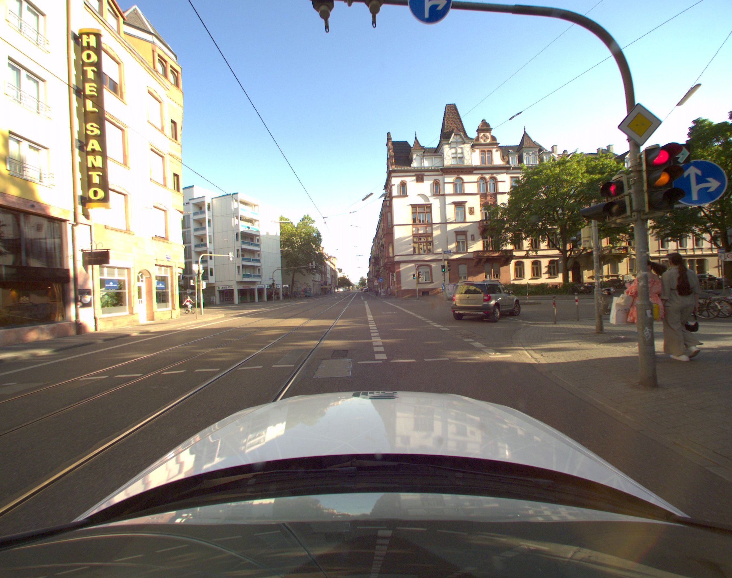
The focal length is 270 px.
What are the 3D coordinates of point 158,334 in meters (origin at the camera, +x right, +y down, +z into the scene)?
(-9.26, 2.02, 11.89)

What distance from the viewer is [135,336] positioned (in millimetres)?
11802

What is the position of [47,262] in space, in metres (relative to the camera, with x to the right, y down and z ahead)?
(-13.31, -1.02, 11.25)

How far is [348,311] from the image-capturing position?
18.3 metres

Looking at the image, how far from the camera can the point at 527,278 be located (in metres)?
37.3

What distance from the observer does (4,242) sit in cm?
994

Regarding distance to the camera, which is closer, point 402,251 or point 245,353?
point 245,353

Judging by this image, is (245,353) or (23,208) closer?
(245,353)

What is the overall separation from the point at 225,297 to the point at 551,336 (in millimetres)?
51830

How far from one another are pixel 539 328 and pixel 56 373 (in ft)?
42.1

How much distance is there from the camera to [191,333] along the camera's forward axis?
460 inches

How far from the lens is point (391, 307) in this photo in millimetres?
19622

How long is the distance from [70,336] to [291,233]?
4903cm

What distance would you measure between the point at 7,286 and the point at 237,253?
36025mm

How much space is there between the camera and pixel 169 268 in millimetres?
18375

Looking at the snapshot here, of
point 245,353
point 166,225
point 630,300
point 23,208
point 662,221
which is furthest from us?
point 662,221

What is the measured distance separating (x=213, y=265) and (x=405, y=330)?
47.5 metres

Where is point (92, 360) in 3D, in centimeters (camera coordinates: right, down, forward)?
(-748, 193, 735)

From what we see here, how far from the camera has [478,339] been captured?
7.58 metres

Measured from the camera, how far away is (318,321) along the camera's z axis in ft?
45.0

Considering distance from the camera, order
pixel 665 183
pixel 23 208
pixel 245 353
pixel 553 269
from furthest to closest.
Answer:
pixel 553 269 > pixel 23 208 > pixel 245 353 > pixel 665 183

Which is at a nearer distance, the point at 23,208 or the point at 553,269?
the point at 23,208

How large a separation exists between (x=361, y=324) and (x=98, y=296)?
12.8m
